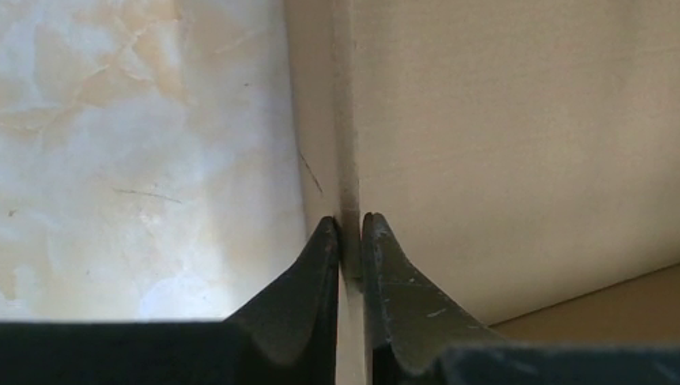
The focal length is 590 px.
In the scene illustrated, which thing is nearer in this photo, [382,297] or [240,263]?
[382,297]

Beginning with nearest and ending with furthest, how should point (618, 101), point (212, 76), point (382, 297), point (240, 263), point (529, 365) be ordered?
point (529, 365) < point (382, 297) < point (212, 76) < point (240, 263) < point (618, 101)

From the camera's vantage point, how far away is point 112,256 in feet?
0.612

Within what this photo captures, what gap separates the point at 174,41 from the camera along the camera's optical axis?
168 mm

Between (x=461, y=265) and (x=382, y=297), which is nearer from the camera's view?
(x=382, y=297)

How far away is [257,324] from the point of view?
8.2 centimetres

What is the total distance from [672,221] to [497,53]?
13.4 cm

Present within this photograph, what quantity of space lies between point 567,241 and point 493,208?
4.6 cm

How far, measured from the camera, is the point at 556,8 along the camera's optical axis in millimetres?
202

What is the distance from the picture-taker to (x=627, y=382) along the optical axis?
3.2 centimetres

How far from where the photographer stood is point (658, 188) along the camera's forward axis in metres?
0.256

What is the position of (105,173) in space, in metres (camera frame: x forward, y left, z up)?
(0.176, 0.069, 0.006)

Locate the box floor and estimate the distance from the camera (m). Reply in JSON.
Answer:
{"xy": [570, 56], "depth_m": 0.212}

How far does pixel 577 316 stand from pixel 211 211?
0.166 m

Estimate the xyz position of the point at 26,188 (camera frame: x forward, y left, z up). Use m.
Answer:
(0.170, 0.090, 0.001)

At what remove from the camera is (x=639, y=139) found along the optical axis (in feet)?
0.788

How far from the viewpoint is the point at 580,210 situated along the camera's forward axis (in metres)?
0.245

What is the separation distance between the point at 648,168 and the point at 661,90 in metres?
0.034
